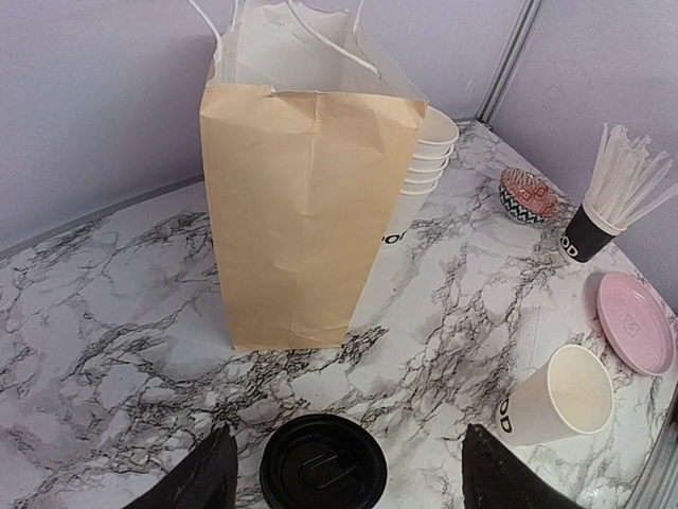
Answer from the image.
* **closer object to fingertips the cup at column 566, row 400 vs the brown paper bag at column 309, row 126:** The brown paper bag
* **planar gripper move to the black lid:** Left: 2.0 cm and down: 15.1 cm
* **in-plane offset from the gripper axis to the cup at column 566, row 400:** Right: 22.7 cm and down: 17.0 cm
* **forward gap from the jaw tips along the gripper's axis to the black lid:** 9.4 cm
